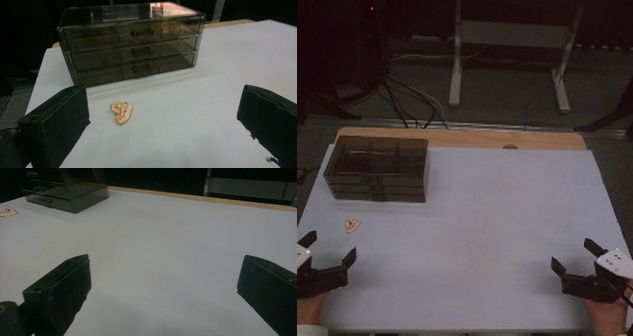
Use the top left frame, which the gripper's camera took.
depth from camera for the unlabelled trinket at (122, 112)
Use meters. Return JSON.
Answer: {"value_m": 0.21}
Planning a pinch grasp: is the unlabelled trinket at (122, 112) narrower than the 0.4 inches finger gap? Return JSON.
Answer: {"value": false}
